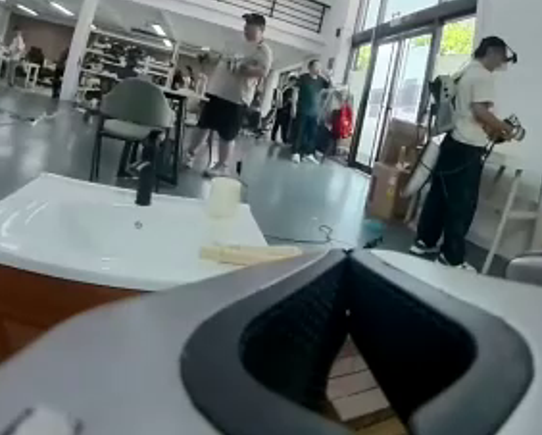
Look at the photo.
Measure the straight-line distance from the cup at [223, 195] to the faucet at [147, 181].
about 0.21 m
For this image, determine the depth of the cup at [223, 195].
about 0.83 m
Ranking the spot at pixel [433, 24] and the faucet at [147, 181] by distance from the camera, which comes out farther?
the spot at pixel [433, 24]
